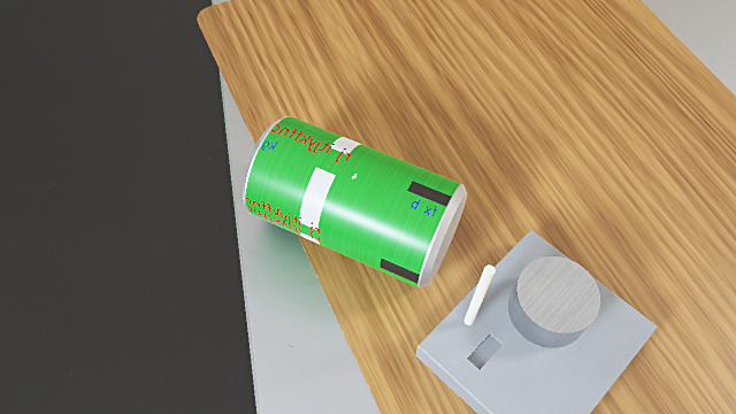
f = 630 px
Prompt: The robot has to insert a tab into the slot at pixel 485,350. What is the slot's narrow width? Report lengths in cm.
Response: approximately 0.9 cm

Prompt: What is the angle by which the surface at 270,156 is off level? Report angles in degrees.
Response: approximately 21°

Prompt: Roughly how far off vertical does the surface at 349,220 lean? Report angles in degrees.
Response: approximately 41°

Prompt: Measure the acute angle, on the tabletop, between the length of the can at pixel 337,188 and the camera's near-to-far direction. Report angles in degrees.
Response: approximately 65°

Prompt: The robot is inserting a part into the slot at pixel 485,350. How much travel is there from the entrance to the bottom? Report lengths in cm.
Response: approximately 0.4 cm

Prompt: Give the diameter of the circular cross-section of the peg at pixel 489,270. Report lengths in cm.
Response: approximately 0.5 cm

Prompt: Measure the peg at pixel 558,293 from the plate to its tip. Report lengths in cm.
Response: approximately 2.5 cm

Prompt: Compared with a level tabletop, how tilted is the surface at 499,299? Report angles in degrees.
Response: approximately 0°

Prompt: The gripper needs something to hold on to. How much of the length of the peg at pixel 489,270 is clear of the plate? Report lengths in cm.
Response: approximately 6.8 cm

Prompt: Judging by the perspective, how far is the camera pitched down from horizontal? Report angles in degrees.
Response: approximately 59°

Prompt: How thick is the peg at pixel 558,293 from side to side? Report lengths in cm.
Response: approximately 4.5 cm

